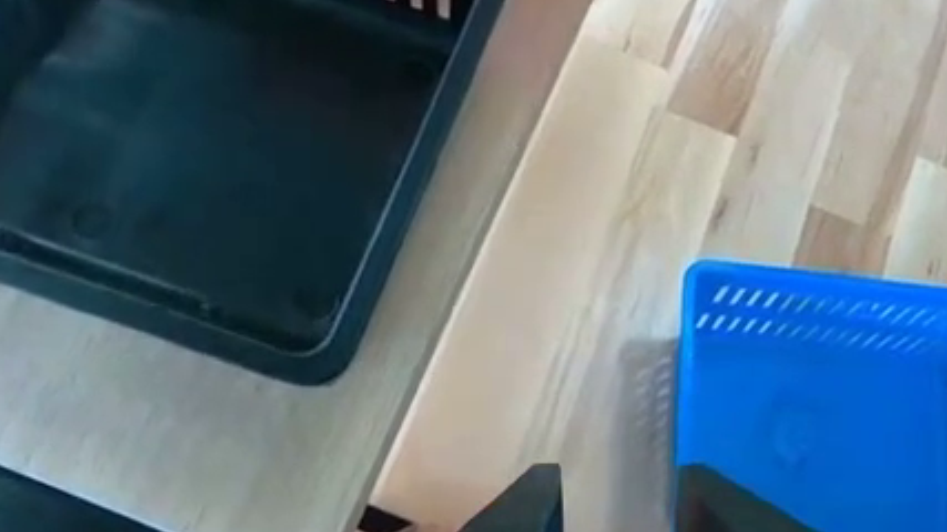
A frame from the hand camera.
Is the blue basket located at [874, 422] positioned less than 20 in from the arm's fingertips? Answer yes or no.
Yes.
Forward gap along the gripper's pointing direction between gripper tips and the black basket located at [140, 149] (inches)? Leave out the unit.
3.0
Lateral offset direction of the black basket located at [140, 149] relative to the TCP: left or right?
left
Teleop check: in the wrist view, should I jog up or down to line up with the black basket located at [140, 149], and how far (inches)? Leave out the unit. Positive means up.
1.9
